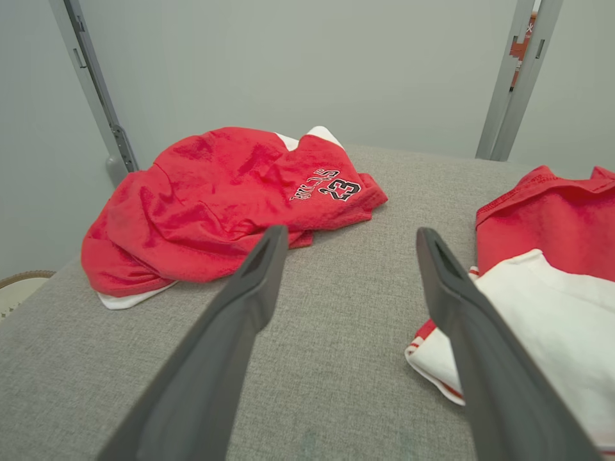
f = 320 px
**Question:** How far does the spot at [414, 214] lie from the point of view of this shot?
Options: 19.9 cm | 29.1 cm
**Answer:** 29.1 cm

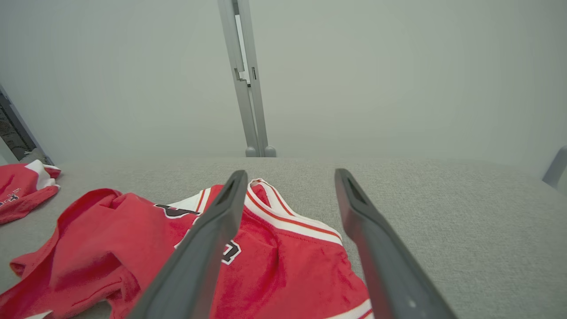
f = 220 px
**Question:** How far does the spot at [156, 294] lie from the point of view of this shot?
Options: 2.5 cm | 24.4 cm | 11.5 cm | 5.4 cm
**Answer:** 5.4 cm

